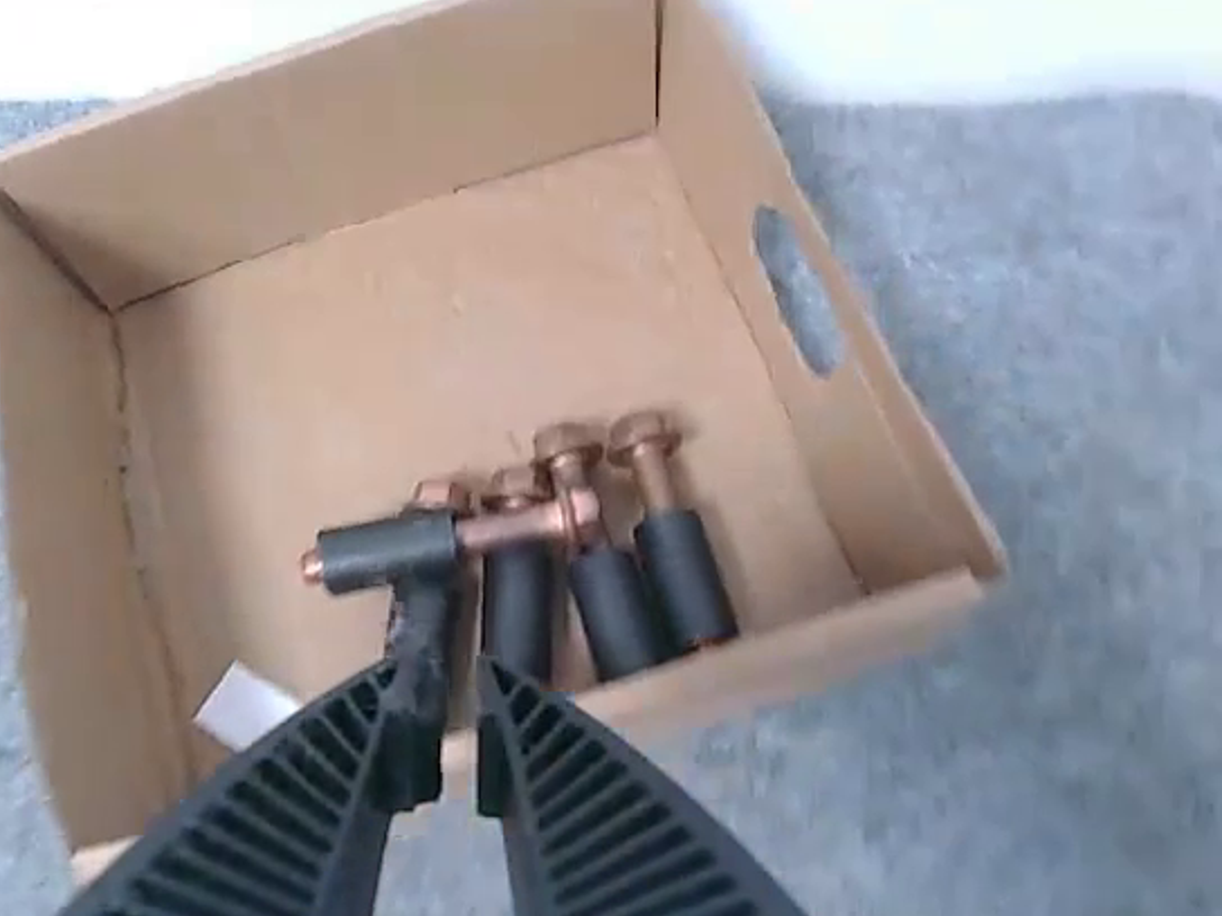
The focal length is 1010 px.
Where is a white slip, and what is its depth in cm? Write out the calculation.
Location: (241, 701)
Edges: (223, 742), (268, 681)
Size in the image = √((268 − 223)² + (742 − 681)²) = 76 px
True size ≈ 1.9 cm
Depth = focal length × true size / size in the image = 1010 × 1.9 / 76 = 25.2 cm
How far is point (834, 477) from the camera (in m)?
0.26
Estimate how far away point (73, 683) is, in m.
0.22
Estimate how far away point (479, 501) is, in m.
0.28
